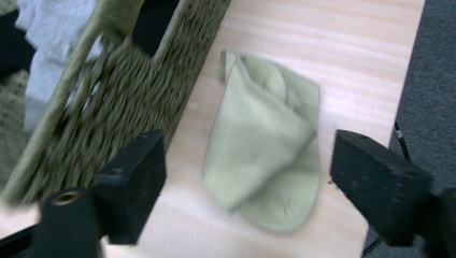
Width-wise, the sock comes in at 0.084 m.
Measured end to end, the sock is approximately 0.134 m.
